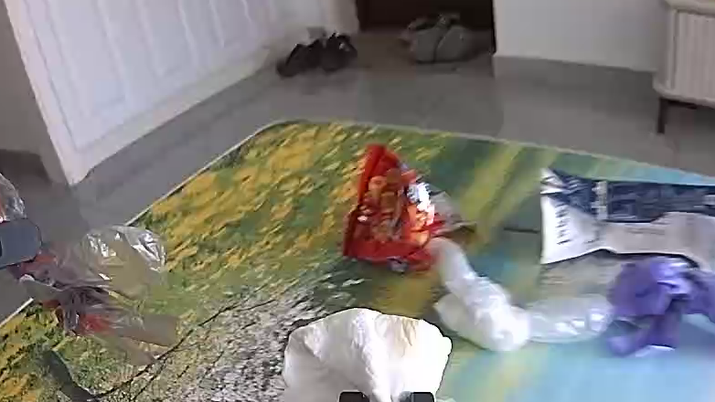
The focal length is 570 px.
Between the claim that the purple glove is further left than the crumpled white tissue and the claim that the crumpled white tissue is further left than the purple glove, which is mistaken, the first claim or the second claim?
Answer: The first claim
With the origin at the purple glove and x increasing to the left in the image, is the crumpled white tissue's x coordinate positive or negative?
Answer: Positive
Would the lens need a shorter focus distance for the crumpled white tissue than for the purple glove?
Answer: Yes
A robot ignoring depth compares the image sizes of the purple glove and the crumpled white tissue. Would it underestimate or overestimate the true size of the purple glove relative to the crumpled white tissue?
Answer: Underestimate
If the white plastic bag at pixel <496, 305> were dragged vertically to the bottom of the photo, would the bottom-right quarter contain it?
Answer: Yes
